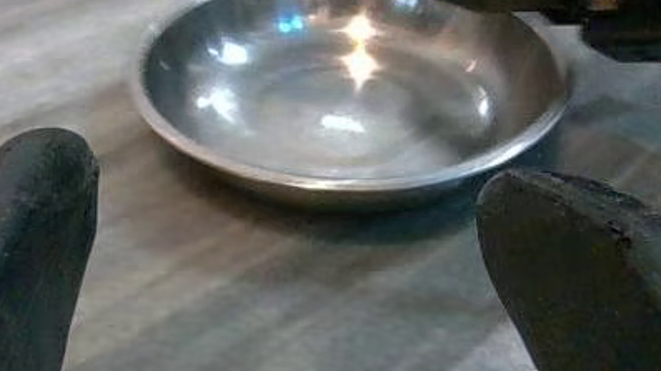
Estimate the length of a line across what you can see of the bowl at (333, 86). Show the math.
Physical size ≈ 14.7 cm
Edges: (130, 86), (565, 86)
Size in the image = 565 - 130 = 435 px
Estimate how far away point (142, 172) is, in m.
0.236
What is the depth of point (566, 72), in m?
0.231
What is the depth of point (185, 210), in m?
0.218
